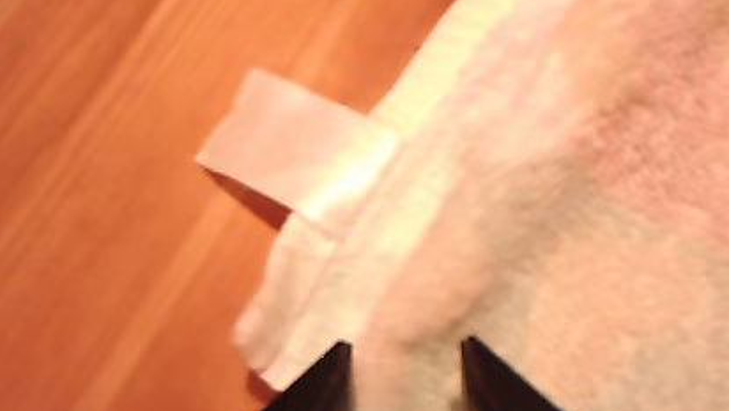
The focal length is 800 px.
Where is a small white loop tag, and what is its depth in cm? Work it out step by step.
Pixel: (289, 144)
Opposite edges: (271, 198), (325, 100)
Size in the image = sqrt((325 - 271)^2 + (198 - 100)^2) = 112 px
True size: about 2.8 cm
Depth = focal length * true size / size in the image = 800 * 2.8 / 112 = 20.0 cm
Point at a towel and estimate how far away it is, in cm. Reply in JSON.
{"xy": [655, 181], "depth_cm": 17.4}
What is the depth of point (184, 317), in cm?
19.0
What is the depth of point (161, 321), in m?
0.19
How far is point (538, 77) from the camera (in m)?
0.18
